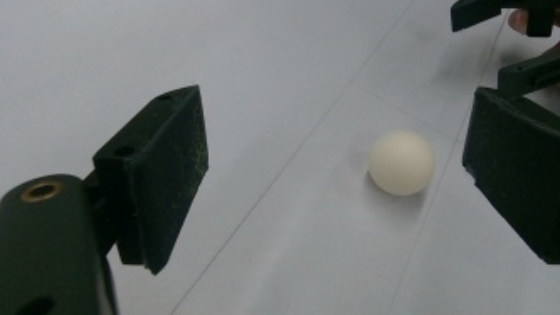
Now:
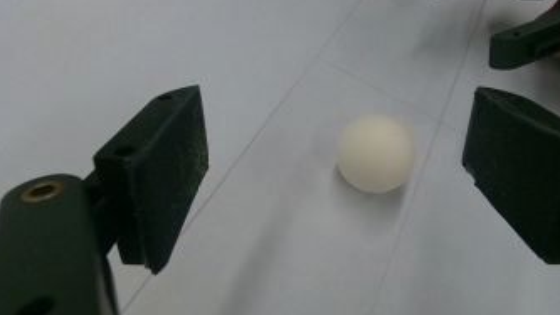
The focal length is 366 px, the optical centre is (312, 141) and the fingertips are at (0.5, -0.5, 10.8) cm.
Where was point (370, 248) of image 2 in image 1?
[395, 241]
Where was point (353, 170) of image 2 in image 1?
[382, 175]
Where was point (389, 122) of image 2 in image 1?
[412, 136]
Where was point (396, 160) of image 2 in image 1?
[418, 167]
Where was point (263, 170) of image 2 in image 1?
[305, 175]
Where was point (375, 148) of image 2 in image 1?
[402, 156]
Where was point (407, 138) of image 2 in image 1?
[428, 150]
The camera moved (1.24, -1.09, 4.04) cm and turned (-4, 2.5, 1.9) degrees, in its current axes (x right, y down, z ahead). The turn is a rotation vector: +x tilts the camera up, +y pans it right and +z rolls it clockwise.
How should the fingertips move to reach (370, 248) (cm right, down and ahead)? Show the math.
In image 1: (395, 241)
Lens distortion: small
Corrected for the turn = (395, 241) rotated by (4, -2.5, -1.9) degrees = (380, 211)
Parallax in y = 211 - 248 = -37 px
Pixels from centre = 211 - 141 = 70 px
Depth = (focal length · move down - pixels from centre · move ahead) / parallax = (366 · (-1.09) - 70 · 4.04) / (-37) = (-398.94 - 282.8) / (-37) = -681.74 / (-37) = 18.4 cm
Right of the camera = (x - centre x) · depth / focal length = (370 - 312) · 18.4 / 366 = 2.9 cm
Down from the camera = (y - centre y) · depth / focal length = (248 - 141) · 18.4 / 366 = 5.4 cm
From the fingertips = (right, down, depth) - fingertips = (2.9, 5.4, 18.4) - (0.5, -0.5, 10.8) = (2.4, 5.9, 7.6) cm
Between the fingers? no
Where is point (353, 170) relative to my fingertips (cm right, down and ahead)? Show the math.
In image 1: (382, 175)
Lens distortion: small
Corrected for the turn = (382, 175) rotated by (4, -2.5, -1.9) degrees = (366, 147)
Parallax in y = 147 - 170 = -23 px
Pixels from centre = 147 - 141 = 6 px
Depth = (focal length · move down - pixels from centre · move ahead) / parallax = (366 · (-1.09) - 6 · 4.04) / (-23) = (-398.94 - 24.24) / (-23) = -423.18 / (-23) = 18.4 cm
Right of the camera = (x - centre x) · depth / focal length = (353 - 312) · 18.4 / 366 = 2.1 cm
Down from the camera = (y - centre y) · depth / focal length = (170 - 141) · 18.4 / 366 = 1.5 cm
From the fingertips = (right, down, depth) - fingertips = (2.1, 1.5, 18.4) - (0.5, -0.5, 10.8) = (1.6, 2.0, 7.6) cm
Between the fingers? no
